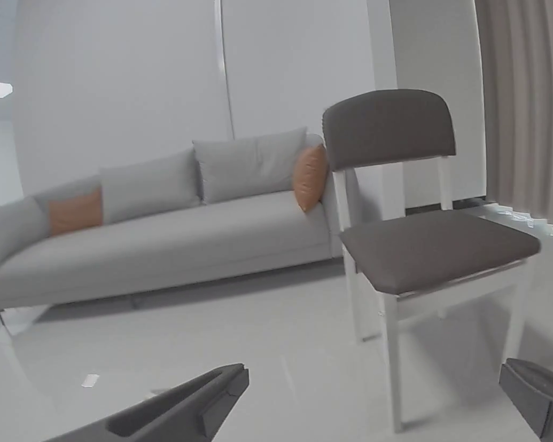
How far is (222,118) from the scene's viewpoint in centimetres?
196.7

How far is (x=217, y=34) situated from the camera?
5.969ft

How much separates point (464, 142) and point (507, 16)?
3.565 ft

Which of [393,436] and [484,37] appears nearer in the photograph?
[393,436]

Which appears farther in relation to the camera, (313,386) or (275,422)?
(313,386)

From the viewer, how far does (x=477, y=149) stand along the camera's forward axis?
6.166 ft

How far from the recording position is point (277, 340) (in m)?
1.016

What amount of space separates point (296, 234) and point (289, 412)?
0.764 meters

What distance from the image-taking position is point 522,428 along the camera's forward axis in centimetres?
37.1

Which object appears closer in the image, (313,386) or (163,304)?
(313,386)

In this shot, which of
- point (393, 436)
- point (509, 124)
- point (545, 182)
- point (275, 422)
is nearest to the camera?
point (393, 436)

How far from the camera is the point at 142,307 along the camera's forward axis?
1.499 m

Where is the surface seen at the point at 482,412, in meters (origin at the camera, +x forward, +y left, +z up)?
(0.468, -0.476, -0.492)

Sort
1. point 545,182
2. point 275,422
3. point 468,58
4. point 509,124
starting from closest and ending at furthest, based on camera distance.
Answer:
point 275,422 < point 545,182 < point 509,124 < point 468,58

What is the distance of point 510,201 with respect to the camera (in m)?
1.642

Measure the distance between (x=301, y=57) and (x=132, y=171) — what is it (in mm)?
1346

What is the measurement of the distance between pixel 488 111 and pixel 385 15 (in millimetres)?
1395

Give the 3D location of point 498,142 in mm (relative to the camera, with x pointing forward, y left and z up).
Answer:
(1690, -1716, 667)

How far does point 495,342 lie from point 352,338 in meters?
0.502

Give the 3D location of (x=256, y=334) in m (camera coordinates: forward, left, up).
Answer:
(1.080, 0.096, -0.448)

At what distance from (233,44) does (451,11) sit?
5.718 ft

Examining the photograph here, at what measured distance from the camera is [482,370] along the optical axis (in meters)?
0.581

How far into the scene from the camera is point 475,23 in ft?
5.361
